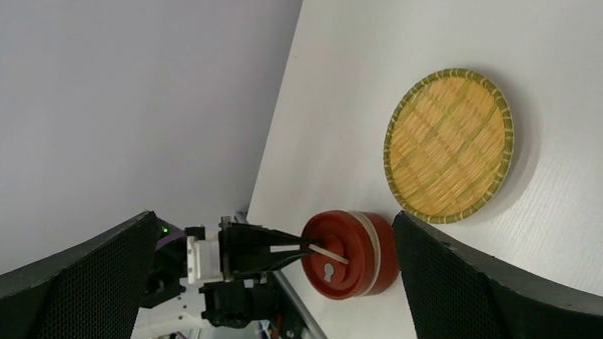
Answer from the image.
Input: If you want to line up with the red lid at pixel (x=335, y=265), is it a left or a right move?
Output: It's right for the red lid at pixel (x=335, y=265).
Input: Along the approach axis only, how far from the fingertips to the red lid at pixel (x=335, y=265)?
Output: 14.7 cm along the approach axis.
